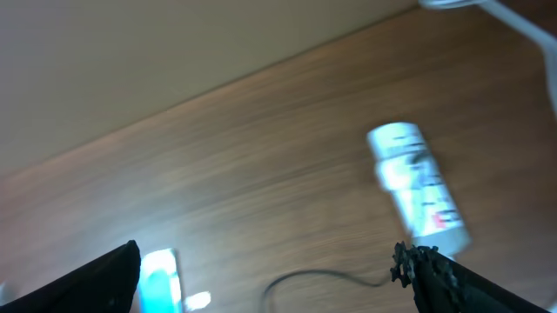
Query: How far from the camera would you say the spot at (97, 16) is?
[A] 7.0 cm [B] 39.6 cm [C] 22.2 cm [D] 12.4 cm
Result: [B] 39.6 cm
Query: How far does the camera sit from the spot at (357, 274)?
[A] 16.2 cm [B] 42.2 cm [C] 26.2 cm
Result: [B] 42.2 cm
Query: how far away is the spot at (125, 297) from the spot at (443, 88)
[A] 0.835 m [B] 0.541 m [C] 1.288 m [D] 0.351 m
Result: [B] 0.541 m
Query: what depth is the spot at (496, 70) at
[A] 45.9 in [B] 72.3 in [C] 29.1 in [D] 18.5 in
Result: [D] 18.5 in
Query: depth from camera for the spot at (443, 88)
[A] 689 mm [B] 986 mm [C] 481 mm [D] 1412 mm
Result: [C] 481 mm
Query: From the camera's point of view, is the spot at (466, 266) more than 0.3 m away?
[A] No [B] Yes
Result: [B] Yes
